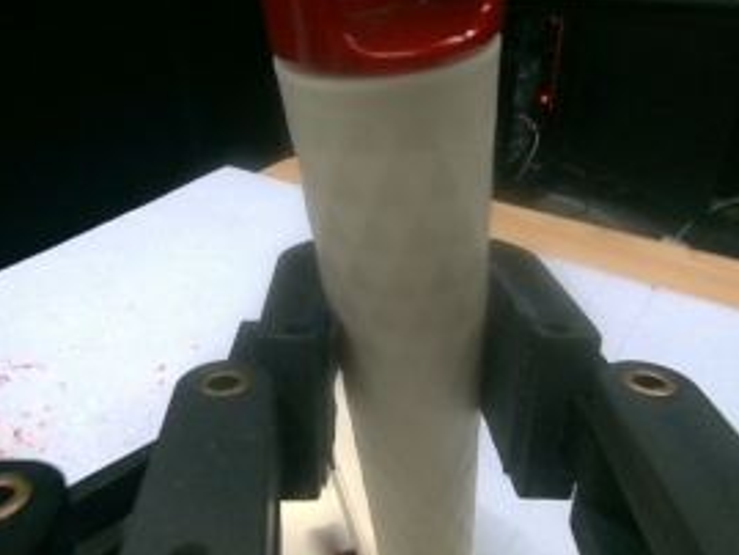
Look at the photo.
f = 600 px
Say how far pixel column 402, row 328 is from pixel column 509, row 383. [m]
Approximately 0.017 m.
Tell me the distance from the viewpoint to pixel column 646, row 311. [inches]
It's 14.3 in away.
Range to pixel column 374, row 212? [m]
I'd estimate 0.071 m.
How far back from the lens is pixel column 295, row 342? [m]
I'd say 0.077 m.
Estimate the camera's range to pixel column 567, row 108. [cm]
It's about 181.8 cm away.
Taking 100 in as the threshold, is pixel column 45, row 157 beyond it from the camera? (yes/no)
no
